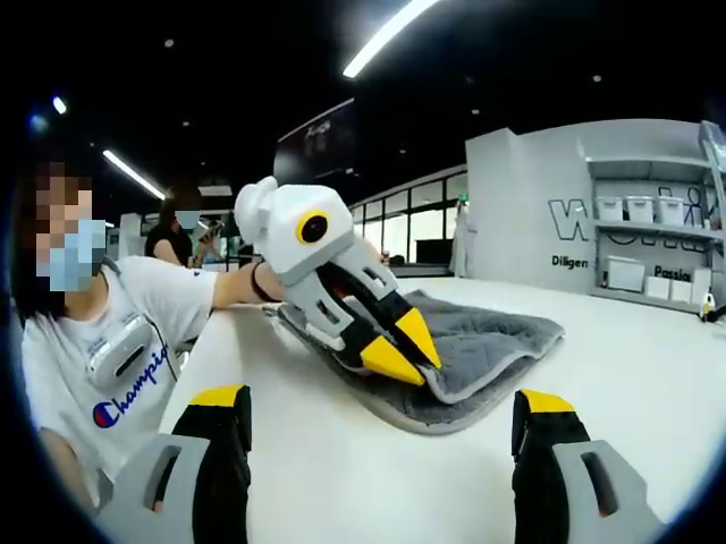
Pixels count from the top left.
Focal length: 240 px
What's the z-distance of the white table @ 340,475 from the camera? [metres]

0.096

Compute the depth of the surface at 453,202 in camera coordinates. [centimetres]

400.3

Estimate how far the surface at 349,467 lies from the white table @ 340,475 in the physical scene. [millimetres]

8

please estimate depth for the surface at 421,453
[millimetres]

114

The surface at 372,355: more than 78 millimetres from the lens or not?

Yes

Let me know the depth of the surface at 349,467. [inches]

4.1

